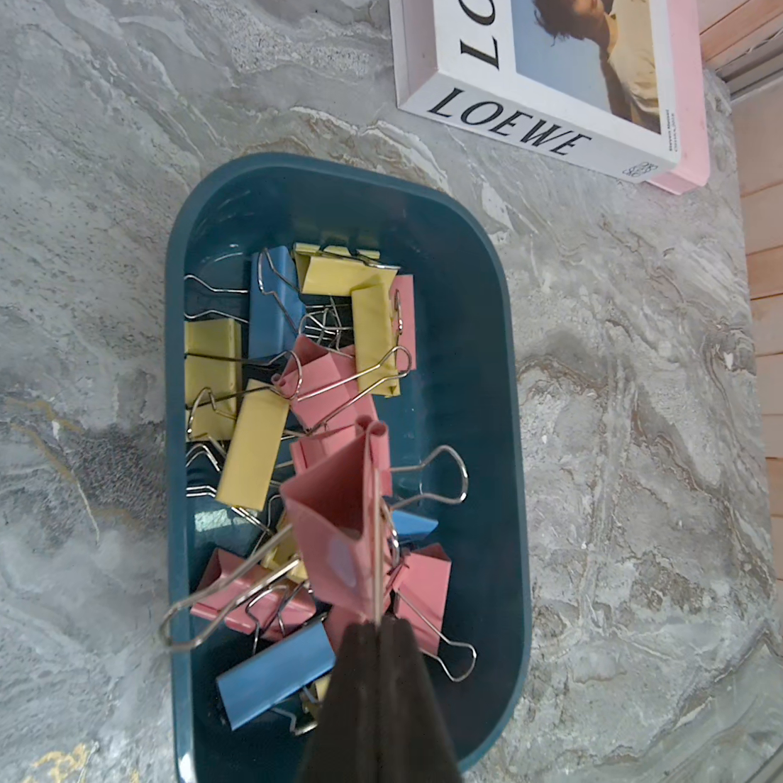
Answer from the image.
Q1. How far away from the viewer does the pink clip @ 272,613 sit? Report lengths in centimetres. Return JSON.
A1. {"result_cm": 21.3}

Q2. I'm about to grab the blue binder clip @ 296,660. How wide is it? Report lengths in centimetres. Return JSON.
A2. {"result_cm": 2.2}

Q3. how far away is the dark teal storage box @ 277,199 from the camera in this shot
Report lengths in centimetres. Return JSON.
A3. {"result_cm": 20.1}

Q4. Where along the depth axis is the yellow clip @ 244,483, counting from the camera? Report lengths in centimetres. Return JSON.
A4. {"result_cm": 20.6}

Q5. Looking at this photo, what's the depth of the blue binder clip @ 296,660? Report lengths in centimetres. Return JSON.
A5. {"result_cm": 21.4}

